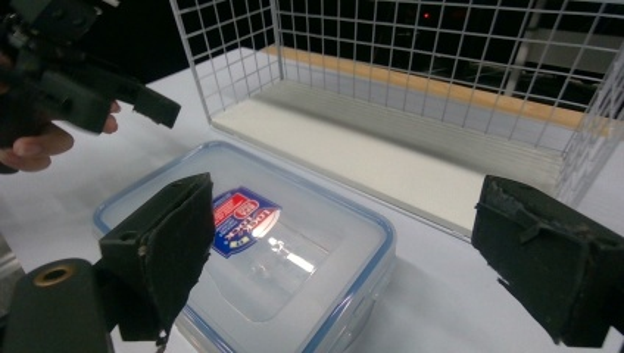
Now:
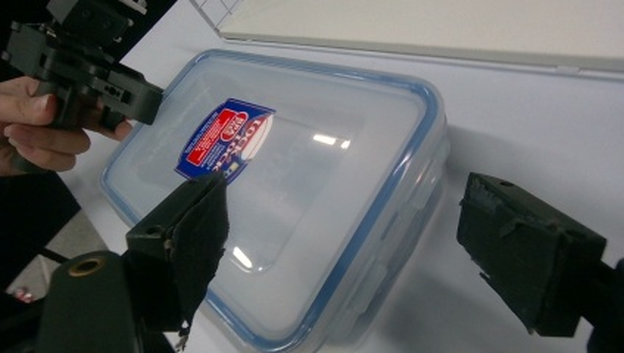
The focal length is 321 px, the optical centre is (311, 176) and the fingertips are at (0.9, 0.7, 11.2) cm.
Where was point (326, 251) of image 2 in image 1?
[311, 318]
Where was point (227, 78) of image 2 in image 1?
[239, 170]
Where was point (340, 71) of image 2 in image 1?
[329, 194]
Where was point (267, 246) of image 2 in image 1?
[269, 305]
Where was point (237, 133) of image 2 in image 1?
[249, 215]
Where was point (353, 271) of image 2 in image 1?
[332, 333]
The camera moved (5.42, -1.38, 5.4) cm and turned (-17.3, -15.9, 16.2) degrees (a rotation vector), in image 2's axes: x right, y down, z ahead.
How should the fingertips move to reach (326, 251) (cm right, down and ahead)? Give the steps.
Match in image 1: (311, 318)
Lens distortion: small
Corrected for the turn = (311, 318) rotated by (17.3, 15.9, -16.2) degrees = (424, 200)
Shift in x = 424 - 326 = 98 px
Pixels from centre = 424 - 311 = 113 px
Depth = (focal length × move right - pixels from centre × move ahead) / shift = (321 × 5.42 - 113 × 5.4) / 98 = (1739.82 - 610.2) / 98 = 1129.62 / 98 = 11.5 cm
Right of the camera = (x - centre x) × depth / focal length = (326 - 311) × 11.5 / 321 = 0.5 cm
Down from the camera = (y - centre y) × depth / focal length = (251 - 176) × 11.5 / 321 = 2.7 cm
Offset = (right, down, depth) - fingertips = (0.5, 2.7, 11.5) - (0.9, 0.7, 11.2) = (-0.4, 2.0, 0.3) cm
Between the fingers? no
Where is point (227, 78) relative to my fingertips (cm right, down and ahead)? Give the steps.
Match in image 1: (239, 170)
Lens distortion: small
Corrected for the turn = (239, 170) rotated by (17.3, 15.9, -16.2) degrees = (315, 80)
Shift in x = 315 - 227 = 88 px
Pixels from centre = 315 - 311 = 4 px
Depth = (focal length × move right - pixels from centre × move ahead) / shift = (321 × 5.42 - 4 × 5.4) / 88 = (1739.82 - 21.6) / 88 = 1718.22 / 88 = 19.5 cm
Right of the camera = (x - centre x) × depth / focal length = (227 - 311) × 19.5 / 321 = -5.1 cm
Down from the camera = (y - centre y) × depth / focal length = (78 - 176) × 19.5 / 321 = -6.0 cm
Offset = (right, down, depth) - fingertips = (-5.1, -6.0, 19.5) - (0.9, 0.7, 11.2) = (-6.0, -6.7, 8.3) cm
Between the fingers? no
